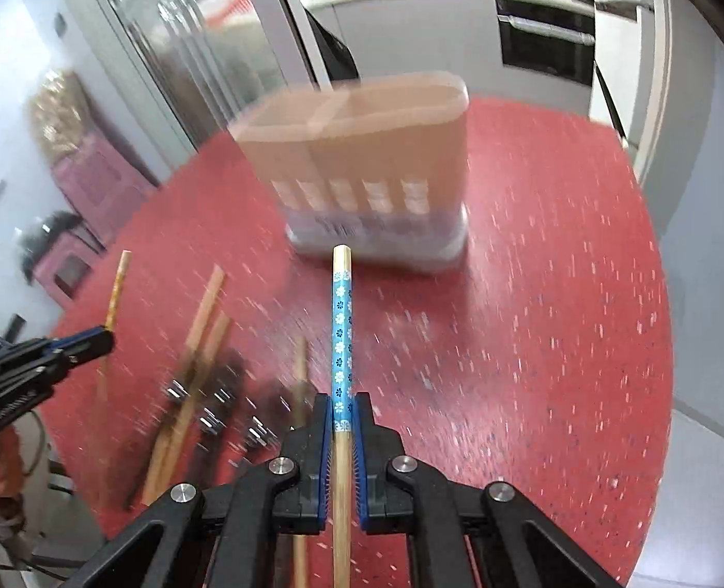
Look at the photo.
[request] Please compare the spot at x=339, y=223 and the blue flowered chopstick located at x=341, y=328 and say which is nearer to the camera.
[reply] The blue flowered chopstick located at x=341, y=328.
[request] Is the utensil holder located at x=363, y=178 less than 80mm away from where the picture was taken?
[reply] No.
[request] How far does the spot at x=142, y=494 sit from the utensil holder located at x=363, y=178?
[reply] 290mm.
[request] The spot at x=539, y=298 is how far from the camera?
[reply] 209mm.
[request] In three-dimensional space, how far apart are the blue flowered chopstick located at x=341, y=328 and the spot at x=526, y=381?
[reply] 132mm.
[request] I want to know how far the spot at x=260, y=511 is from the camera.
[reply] 53mm.
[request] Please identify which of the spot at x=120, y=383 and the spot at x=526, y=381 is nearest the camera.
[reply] The spot at x=526, y=381.
